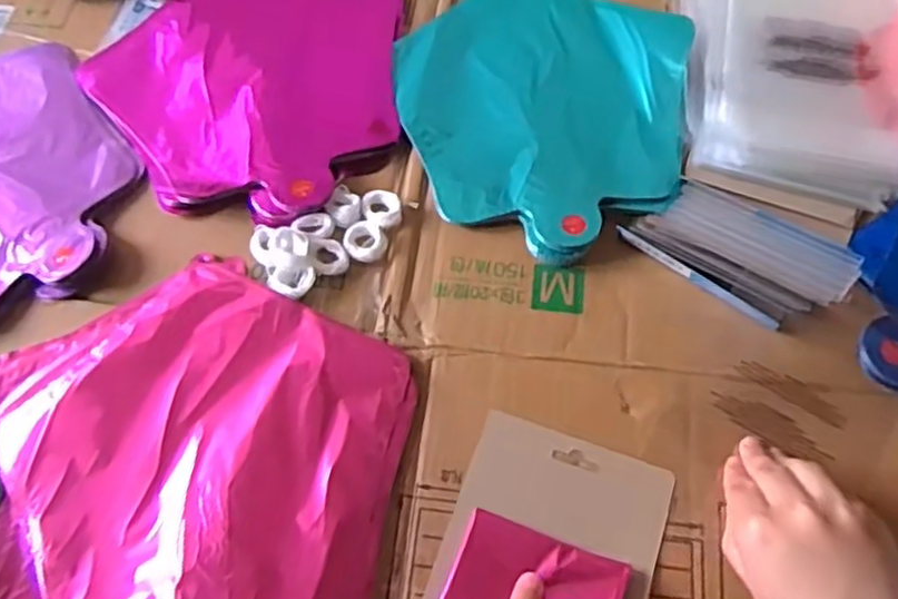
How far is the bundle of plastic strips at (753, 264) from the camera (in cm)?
47.6
